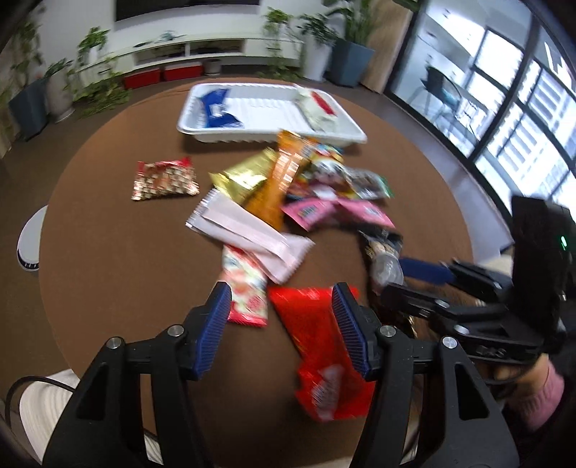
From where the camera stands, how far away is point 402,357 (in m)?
0.057

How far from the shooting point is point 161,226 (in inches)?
7.62

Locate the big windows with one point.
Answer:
(522,108)

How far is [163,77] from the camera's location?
1.519 m

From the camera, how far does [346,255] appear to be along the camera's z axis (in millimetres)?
206

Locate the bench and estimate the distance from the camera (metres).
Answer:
(108, 252), 0.167 metres

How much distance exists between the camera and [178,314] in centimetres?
15.2

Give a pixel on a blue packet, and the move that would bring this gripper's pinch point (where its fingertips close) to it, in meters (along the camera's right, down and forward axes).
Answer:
[216,108], offset (-0.099, -0.223, 0.161)

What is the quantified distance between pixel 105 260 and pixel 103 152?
20.6cm

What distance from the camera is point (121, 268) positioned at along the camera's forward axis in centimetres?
16.1

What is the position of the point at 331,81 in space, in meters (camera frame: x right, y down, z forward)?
(0.571, -1.710, 2.050)

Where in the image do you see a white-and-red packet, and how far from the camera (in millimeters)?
(319, 112), 371 millimeters

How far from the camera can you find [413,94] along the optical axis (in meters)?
2.102

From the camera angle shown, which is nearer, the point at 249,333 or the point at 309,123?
the point at 249,333

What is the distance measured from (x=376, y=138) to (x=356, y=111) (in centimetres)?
12.6

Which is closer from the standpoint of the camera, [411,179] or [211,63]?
[411,179]

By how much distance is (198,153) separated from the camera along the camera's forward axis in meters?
0.264

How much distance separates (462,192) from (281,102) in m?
1.859

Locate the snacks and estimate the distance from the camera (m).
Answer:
[288,187], 0.207 m

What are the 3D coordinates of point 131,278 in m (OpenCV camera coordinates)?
(-0.132, 0.042, 0.159)

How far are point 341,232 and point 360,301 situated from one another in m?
0.074

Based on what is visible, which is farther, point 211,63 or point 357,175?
point 211,63
